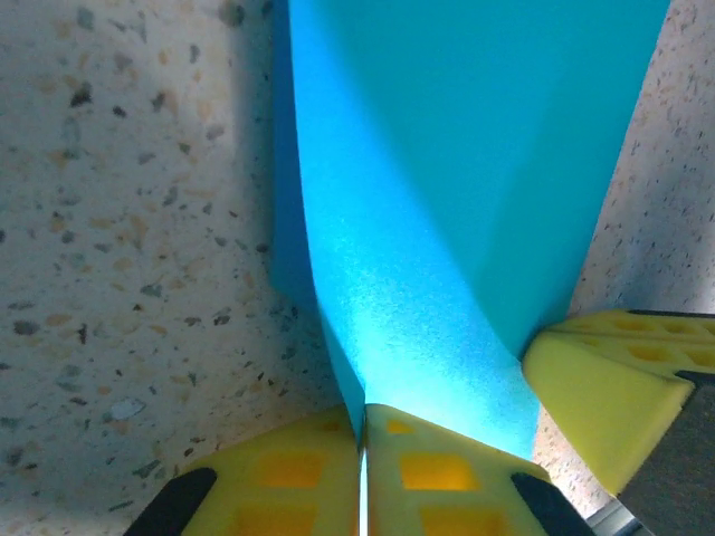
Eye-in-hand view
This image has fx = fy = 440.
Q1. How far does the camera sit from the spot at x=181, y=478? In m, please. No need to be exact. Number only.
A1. 0.06

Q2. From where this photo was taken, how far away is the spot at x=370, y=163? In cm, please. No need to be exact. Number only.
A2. 8

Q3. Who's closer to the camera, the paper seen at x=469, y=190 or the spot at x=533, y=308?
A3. paper seen at x=469, y=190

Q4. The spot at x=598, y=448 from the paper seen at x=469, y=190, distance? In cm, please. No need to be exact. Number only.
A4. 7

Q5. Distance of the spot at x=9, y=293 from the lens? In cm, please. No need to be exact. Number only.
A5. 6

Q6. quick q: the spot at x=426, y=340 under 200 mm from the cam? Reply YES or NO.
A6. YES

